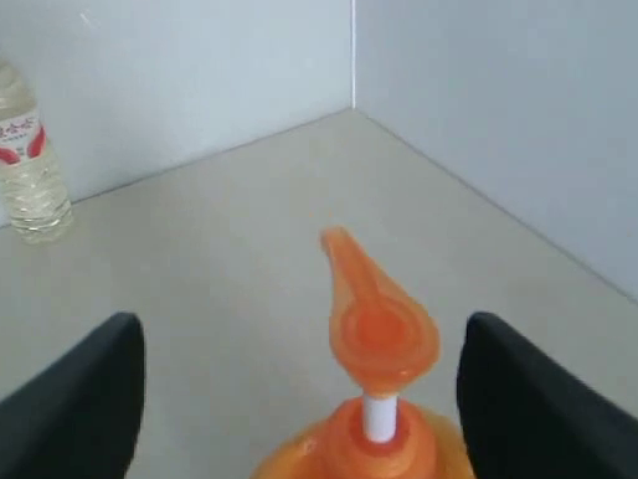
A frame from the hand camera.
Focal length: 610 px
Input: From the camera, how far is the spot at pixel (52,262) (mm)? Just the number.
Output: 644
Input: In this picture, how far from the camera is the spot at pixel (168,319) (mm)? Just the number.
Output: 570
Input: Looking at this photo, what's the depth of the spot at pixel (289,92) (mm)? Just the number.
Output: 793
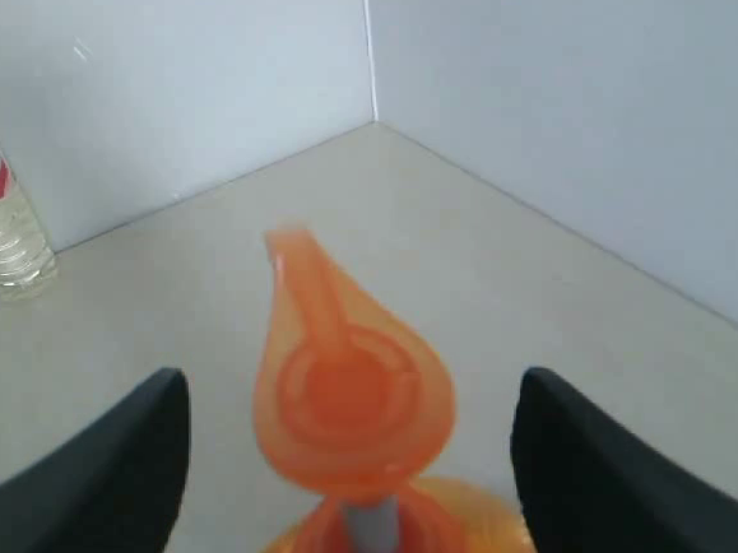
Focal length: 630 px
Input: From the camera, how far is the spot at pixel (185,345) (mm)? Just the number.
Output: 519
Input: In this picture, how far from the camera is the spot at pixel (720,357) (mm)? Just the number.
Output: 448
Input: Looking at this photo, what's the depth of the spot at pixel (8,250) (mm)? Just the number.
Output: 575
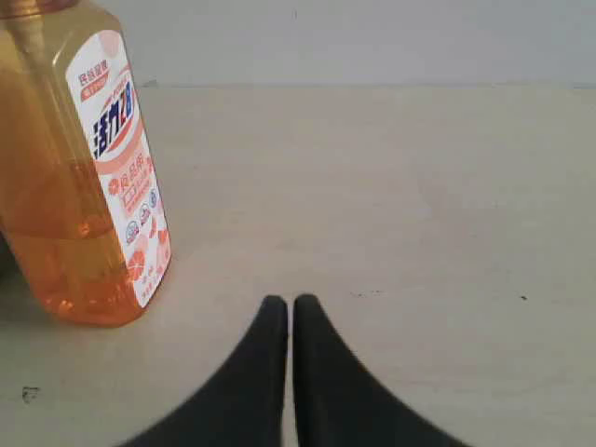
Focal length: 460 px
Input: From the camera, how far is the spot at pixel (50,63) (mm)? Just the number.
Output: 227
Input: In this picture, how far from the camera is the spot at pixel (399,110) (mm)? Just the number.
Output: 586
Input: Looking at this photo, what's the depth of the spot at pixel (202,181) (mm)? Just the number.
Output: 470
